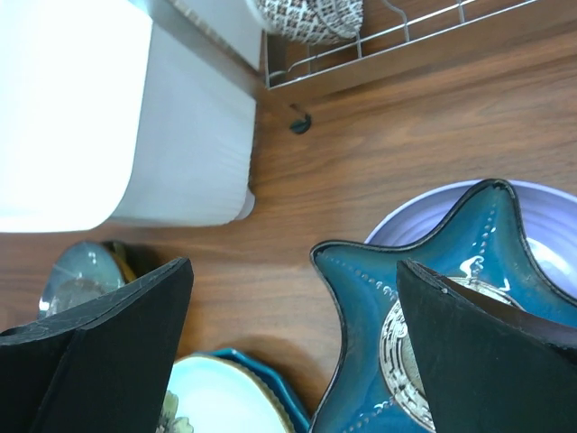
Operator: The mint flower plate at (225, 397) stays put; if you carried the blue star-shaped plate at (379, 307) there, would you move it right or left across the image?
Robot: left
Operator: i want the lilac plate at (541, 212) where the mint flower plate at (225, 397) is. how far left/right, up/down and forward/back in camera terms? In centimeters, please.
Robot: left: 22.5 / down: 16.5 / forward: 8.8
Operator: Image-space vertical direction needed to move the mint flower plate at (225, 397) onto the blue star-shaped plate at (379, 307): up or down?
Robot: up
